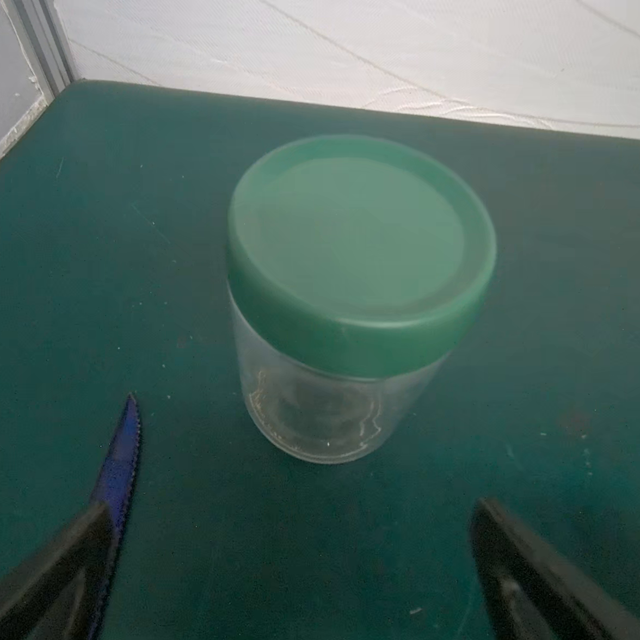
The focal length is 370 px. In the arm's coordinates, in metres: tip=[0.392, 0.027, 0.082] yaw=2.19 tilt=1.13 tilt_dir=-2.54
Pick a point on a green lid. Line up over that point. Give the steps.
Green lid: pixel (363, 237)
Going straight down, the gripper lands at: (286, 561)
Offset right in the image ≈ 0.013 m
Offset up in the image ≈ 0.048 m
Image right, in the arm's axes = (cos(yaw), sin(yaw)) = (cos(2.19), sin(2.19)) = (-0.580, 0.814)
Image up, in the arm's axes = (-sin(yaw), cos(yaw)) = (-0.814, -0.580)
Move = offset right × image right + offset up × image up = 0.013 × (-0.580, 0.814) + 0.048 × (-0.814, -0.580) = (-0.047, -0.017) m
New position = tip + move = (0.392, 0.027) + (-0.047, -0.017) = (0.345, 0.010) m
Length of the move = √((-0.047)² + (-0.017)²) = 0.050 m
Lined up already (within 0.02 m)? 0.050 ≥ 0.02, so no
